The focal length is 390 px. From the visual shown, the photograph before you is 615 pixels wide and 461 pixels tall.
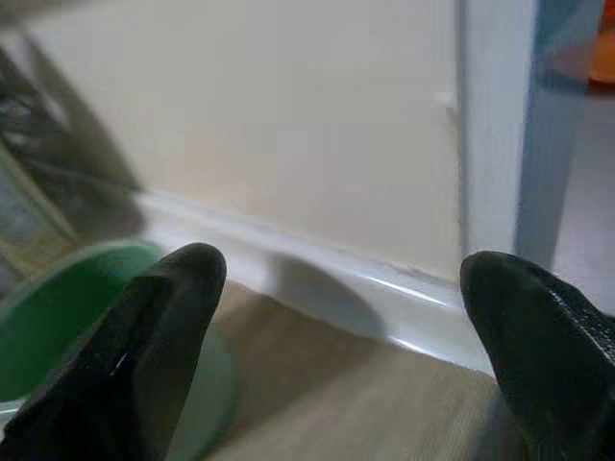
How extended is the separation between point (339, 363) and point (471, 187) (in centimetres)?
11.9

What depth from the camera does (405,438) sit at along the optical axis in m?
0.17

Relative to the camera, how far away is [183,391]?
77 mm

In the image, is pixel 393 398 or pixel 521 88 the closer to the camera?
pixel 521 88

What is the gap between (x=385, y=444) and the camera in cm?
16.7

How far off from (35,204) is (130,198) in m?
0.07

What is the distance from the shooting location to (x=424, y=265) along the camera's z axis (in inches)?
6.76

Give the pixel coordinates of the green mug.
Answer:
(58, 317)

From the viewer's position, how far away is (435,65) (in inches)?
4.42

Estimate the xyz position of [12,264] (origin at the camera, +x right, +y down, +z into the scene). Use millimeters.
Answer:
(-236, 28, 301)

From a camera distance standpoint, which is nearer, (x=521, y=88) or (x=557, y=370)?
(x=557, y=370)

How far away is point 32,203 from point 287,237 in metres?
0.24

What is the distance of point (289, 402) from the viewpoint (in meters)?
0.19

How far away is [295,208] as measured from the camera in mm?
212

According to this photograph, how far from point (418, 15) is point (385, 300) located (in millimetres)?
131

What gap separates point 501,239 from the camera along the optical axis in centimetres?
13.6

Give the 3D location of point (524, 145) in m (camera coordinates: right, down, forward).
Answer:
(0.062, -0.024, 0.112)

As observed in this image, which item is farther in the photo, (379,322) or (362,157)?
(379,322)
